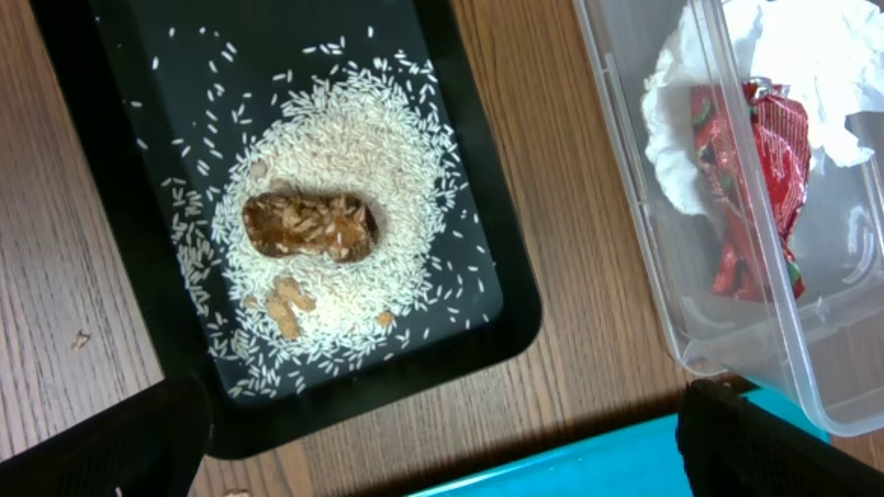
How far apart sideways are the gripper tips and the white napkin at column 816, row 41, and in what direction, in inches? 8.9in right.
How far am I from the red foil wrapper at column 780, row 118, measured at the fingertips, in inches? 10.3in.
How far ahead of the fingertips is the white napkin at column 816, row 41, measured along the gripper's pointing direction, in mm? 245mm.
